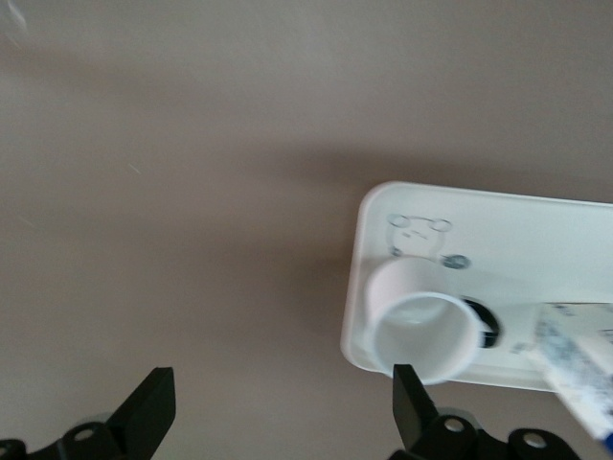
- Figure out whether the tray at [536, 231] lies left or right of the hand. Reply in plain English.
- right
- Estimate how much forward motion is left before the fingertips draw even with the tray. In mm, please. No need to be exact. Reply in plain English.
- The tray is 201 millimetres ahead.
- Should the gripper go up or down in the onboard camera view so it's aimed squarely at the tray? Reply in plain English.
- Up, toward the tray.
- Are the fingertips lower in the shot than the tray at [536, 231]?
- Yes.
